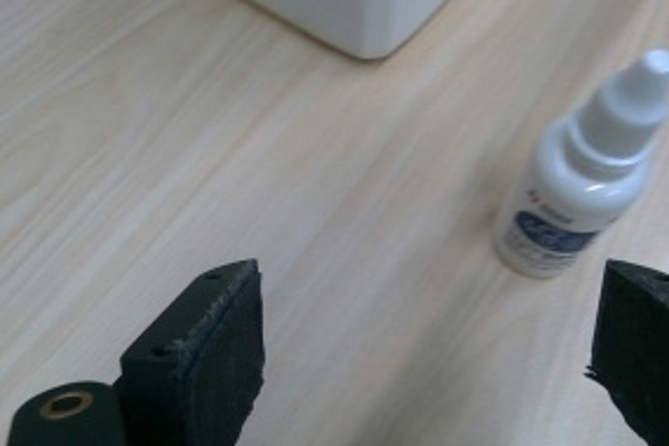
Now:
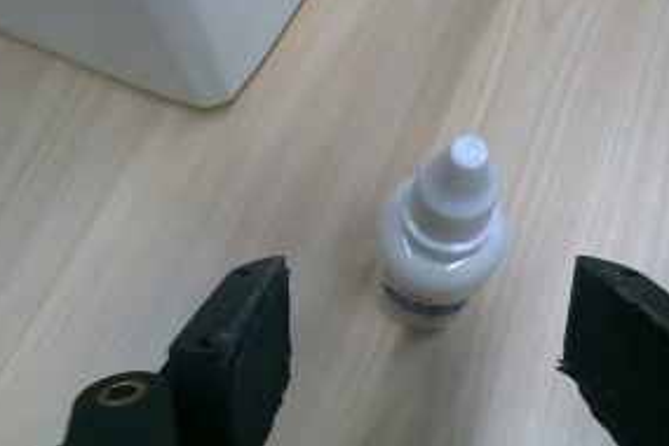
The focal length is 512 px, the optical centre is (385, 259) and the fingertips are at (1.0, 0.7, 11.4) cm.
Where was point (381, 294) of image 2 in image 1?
[504, 230]
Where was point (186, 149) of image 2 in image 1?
[338, 91]
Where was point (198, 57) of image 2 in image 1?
[380, 3]
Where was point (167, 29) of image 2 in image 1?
out of view
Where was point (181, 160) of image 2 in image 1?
[333, 99]
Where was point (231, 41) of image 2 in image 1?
out of view
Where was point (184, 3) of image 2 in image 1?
out of view
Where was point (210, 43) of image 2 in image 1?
out of view
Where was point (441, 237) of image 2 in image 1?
[605, 148]
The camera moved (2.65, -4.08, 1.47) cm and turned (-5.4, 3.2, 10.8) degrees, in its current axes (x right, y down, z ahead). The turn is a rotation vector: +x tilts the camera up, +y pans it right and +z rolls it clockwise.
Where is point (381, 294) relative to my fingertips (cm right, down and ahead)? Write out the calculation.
Same point in image 1: (504, 230)
Lens distortion: small
Without the rotation = (504, 230) rotated by (5.4, -3.2, -10.8) degrees = (464, 163)
Disparity in y = 163 - 294 = -131 px
Pixels from centre = 163 - 259 = -96 px
Depth = (focal length * move down - pixels from centre * move ahead) / disparity = (512 * (-4.08) - (-96) * 1.47) / (-131) = (-2088.96 - (-141.12)) / (-131) = -1947.84 / (-131) = 14.9 cm
Right of the camera = (x - centre x) * depth / focal length = (381 - 385) * 14.9 / 512 = -0.1 cm
Down from the camera = (y - centre y) * depth / focal length = (294 - 259) * 14.9 / 512 = 1.0 cm
From the fingertips = (right, down, depth) - fingertips = (-0.1, 1.0, 14.9) - (1.0, 0.7, 11.4) = (-1.1, 0.3, 3.5) cm
Would closing now pinch that exact spot? no
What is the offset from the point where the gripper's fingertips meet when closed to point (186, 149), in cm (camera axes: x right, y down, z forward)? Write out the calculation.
Same point in image 1: (338, 91)
Lens distortion: small
Without the rotation = (338, 91) rotated by (5.4, -3.2, -10.8) degrees = (270, 50)
Disparity in y = 50 - 149 = -99 px
Pixels from centre = 50 - 259 = -209 px
Depth = (focal length * move down - pixels from centre * move ahead) / disparity = (512 * (-4.08) - (-209) * 1.47) / (-99) = (-2088.96 - (-307.23)) / (-99) = -1781.73 / (-99) = 18.0 cm
Right of the camera = (x - centre x) * depth / focal length = (186 - 385) * 18.0 / 512 = -7.0 cm
Down from the camera = (y - centre y) * depth / focal length = (149 - 259) * 18.0 / 512 = -3.9 cm
From the fingertips = (right, down, depth) - fingertips = (-7.0, -3.9, 18.0) - (1.0, 0.7, 11.4) = (-8.0, -4.6, 6.6) cm
Would closing now pinch that exact spot? no
